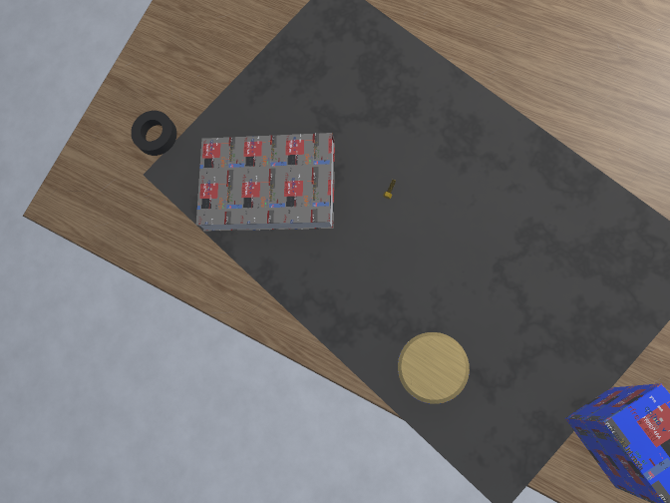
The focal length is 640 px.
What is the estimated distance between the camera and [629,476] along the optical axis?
24.61 inches

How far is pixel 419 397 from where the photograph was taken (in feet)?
2.181

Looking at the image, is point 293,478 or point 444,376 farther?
point 293,478

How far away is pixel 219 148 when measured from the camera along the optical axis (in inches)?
33.27

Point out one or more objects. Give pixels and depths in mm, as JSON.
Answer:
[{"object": "can", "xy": [433, 367], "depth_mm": 668}, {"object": "book", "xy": [266, 183], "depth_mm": 825}, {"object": "box", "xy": [646, 443], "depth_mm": 581}]

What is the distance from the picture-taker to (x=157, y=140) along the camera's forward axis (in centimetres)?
87.3

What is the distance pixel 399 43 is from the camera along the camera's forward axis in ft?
2.890

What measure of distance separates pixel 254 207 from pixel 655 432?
508 millimetres

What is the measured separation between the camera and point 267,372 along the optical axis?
1557 millimetres

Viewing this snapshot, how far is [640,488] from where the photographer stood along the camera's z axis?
0.614m

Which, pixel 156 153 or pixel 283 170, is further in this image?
pixel 156 153

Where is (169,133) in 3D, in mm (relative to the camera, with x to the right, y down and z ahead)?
(-227, -163, 873)

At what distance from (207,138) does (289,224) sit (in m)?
0.165

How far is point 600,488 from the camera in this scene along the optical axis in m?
0.725

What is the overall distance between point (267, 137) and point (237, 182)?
7.2 cm

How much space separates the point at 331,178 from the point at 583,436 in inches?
16.78

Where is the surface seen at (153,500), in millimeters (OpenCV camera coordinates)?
(-437, 596, 1521)

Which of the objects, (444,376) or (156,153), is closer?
(444,376)
